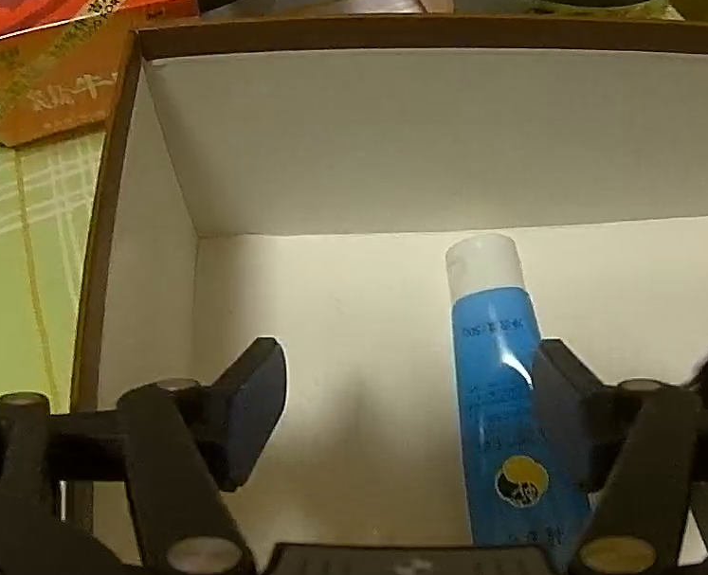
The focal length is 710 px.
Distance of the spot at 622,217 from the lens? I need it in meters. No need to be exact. 0.28 metres
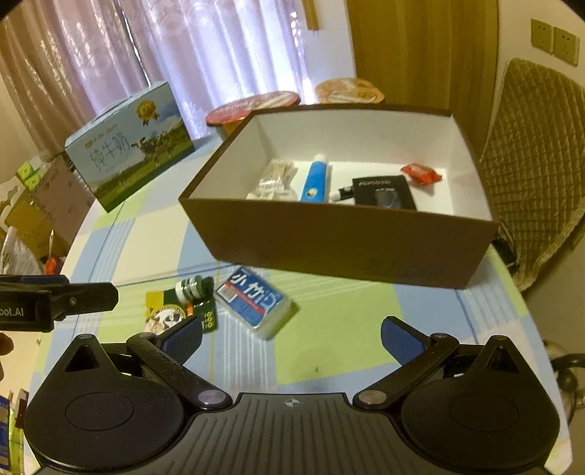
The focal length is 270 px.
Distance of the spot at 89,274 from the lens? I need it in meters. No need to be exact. 0.41 metres
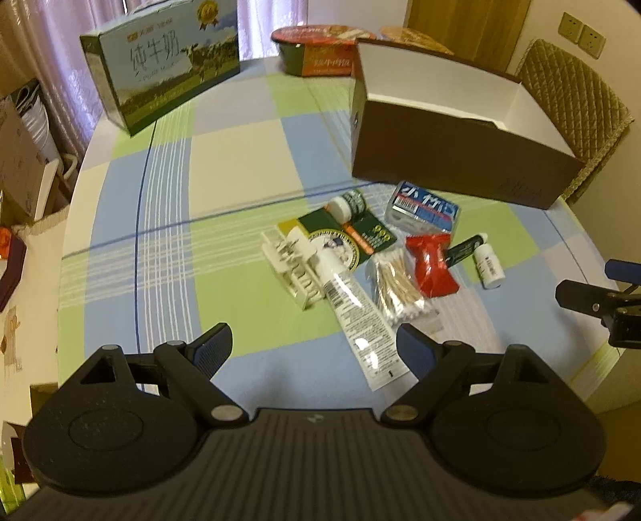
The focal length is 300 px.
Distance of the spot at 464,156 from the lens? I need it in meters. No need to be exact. 0.31 metres
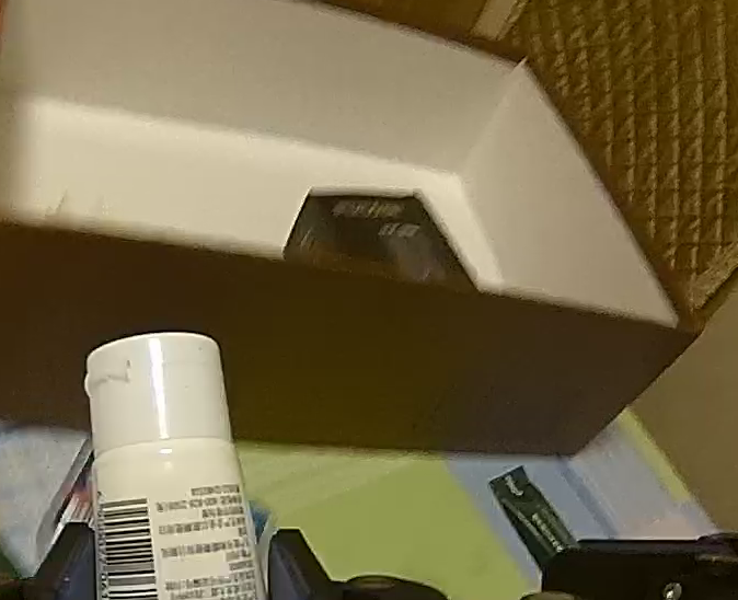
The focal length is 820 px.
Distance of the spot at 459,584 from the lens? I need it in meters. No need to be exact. 0.36 metres
